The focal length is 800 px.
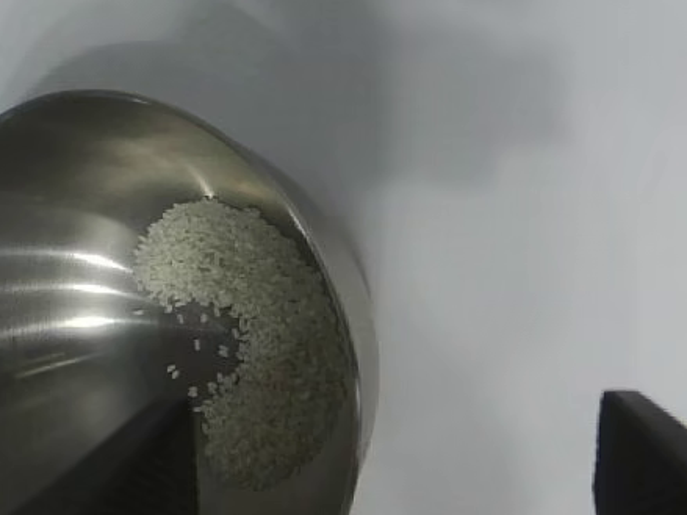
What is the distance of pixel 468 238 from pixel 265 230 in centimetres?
8.4

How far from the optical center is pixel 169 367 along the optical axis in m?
0.353

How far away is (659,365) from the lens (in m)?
0.299

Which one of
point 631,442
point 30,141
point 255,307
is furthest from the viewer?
point 255,307

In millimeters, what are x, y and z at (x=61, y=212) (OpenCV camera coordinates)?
(-111, -18, 324)

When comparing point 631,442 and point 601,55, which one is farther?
point 601,55

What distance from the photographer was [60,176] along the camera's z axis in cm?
31.0

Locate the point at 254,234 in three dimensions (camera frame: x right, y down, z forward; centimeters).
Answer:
(-3.7, -1.0, 33.5)

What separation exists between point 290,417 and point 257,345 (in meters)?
0.033

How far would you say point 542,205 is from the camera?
310mm

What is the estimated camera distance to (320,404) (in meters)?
0.327

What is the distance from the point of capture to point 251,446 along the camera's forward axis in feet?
1.109

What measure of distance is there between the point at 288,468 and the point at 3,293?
0.431 ft

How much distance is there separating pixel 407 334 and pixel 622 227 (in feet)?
0.312

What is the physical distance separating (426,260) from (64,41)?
19.8cm

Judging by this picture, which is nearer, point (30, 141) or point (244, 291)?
point (30, 141)

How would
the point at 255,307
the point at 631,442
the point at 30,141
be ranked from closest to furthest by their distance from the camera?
the point at 631,442
the point at 30,141
the point at 255,307

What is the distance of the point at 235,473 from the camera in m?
0.338

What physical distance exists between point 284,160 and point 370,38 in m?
0.062

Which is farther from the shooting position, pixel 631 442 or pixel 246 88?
pixel 246 88

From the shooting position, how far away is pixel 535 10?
0.307 meters

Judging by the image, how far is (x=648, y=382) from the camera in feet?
0.985

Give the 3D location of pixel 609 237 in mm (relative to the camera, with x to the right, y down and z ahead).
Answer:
(102, -8, 303)
